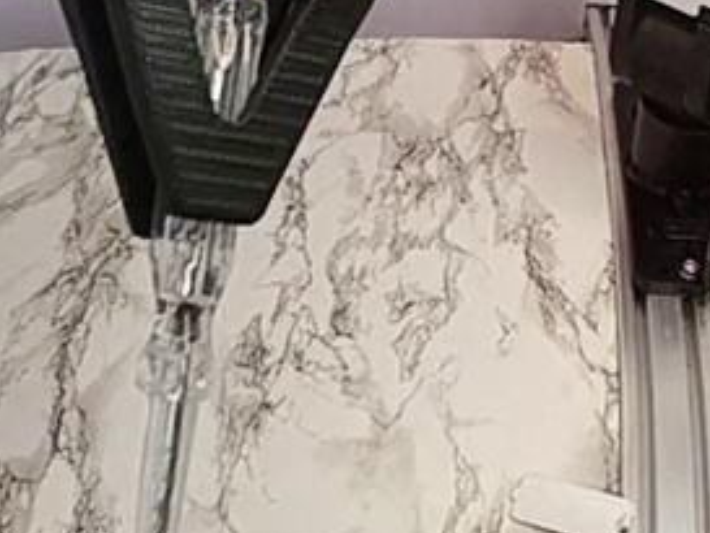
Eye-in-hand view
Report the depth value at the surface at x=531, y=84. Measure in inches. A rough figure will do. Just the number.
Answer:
26
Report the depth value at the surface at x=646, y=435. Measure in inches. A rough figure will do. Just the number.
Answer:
18
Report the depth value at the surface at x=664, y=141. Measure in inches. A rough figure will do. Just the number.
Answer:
20
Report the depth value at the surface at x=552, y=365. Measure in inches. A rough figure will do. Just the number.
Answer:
19
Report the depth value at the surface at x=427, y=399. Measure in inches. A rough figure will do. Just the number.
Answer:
19
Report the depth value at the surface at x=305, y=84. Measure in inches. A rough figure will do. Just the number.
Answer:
5
